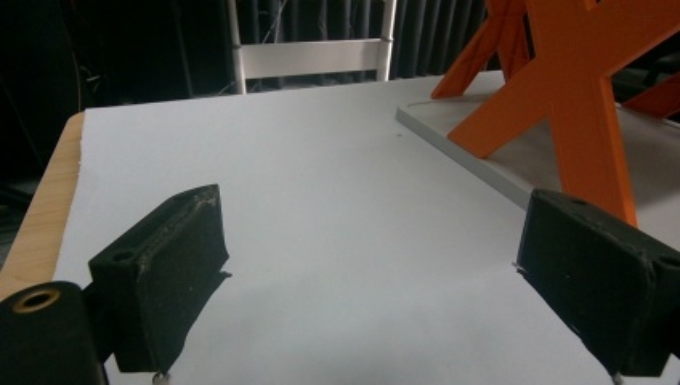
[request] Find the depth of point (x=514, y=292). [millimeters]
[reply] 164 millimeters or so.
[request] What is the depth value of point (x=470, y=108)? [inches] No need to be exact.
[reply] The camera is 13 inches from point (x=470, y=108).
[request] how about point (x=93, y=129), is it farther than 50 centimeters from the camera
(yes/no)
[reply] no
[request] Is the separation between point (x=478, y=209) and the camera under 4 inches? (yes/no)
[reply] no
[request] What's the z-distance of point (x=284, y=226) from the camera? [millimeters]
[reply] That's 197 millimeters.
